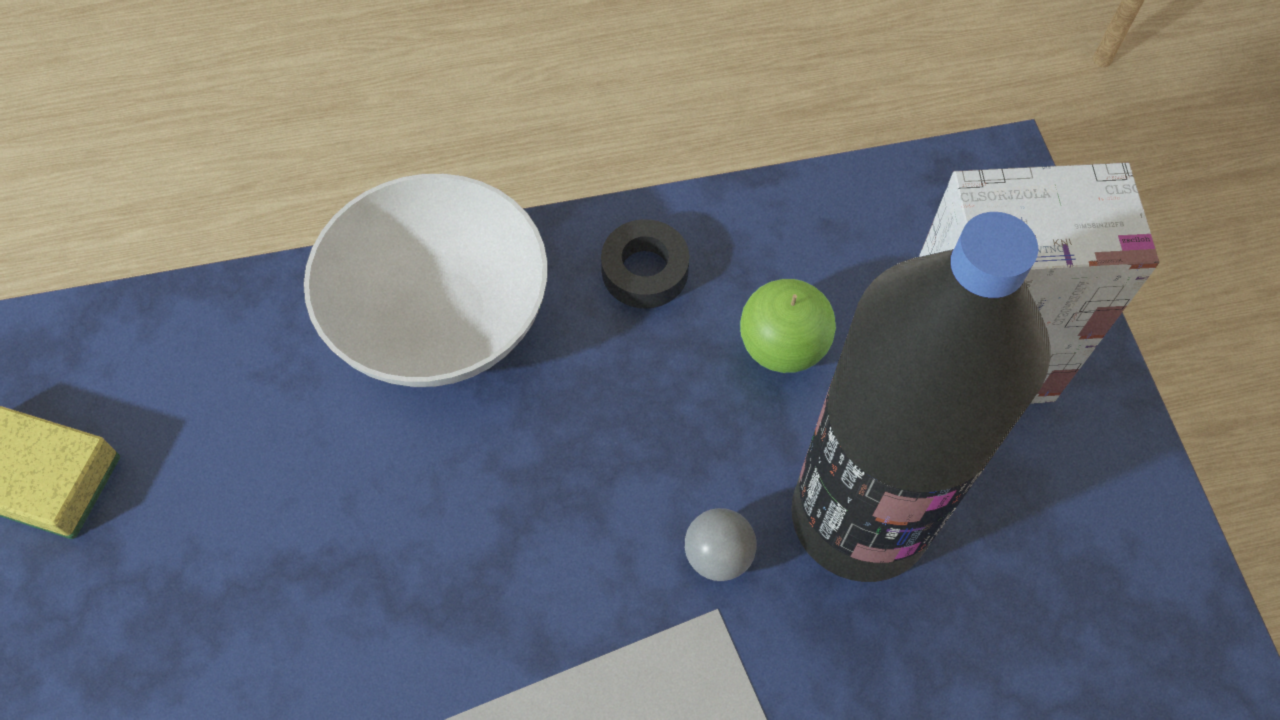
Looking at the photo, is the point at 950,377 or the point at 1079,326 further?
the point at 1079,326

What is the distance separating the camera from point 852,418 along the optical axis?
0.555 meters

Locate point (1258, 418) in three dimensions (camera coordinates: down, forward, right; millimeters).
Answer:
(74, 1499, 786)

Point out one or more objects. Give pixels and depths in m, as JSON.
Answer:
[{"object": "ball", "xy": [720, 544], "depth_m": 0.682}]

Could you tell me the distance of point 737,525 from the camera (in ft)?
2.259

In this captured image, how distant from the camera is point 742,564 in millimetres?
688

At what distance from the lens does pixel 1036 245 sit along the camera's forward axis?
45.7 cm

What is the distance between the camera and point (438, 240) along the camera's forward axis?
0.810 m

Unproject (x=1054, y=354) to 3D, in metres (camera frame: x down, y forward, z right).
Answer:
(-0.003, 0.705, 0.248)

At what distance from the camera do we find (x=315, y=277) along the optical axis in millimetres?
758

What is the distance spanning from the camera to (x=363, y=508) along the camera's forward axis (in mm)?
735

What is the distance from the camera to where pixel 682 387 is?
773 mm

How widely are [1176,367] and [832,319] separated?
3.189 ft

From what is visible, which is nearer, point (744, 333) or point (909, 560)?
point (909, 560)

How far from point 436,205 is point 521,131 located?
928 mm

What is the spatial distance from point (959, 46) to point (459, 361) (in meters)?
1.259

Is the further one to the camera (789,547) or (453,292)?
(453,292)

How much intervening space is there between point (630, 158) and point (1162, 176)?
0.754 meters
